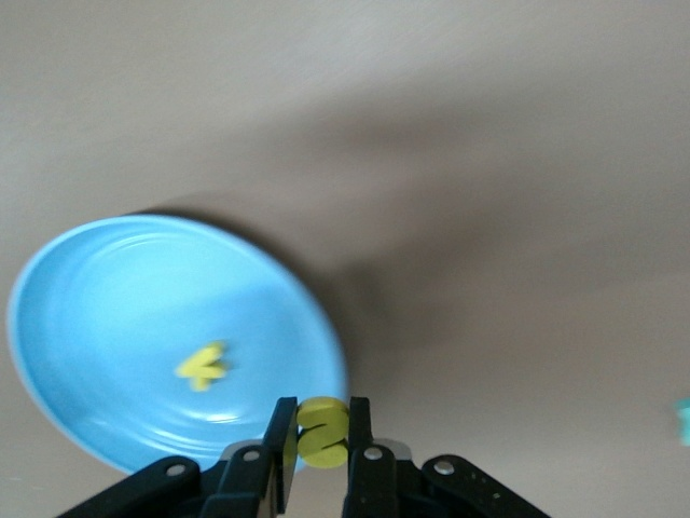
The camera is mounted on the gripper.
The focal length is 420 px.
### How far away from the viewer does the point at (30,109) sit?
0.215m.

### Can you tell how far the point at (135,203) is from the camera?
0.231m.

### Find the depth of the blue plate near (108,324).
0.256m.

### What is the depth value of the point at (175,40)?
0.197m.

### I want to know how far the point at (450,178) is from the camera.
0.213m.

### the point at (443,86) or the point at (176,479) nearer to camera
The point at (176,479).

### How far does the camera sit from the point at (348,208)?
0.223m.

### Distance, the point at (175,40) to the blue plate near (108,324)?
0.169m.

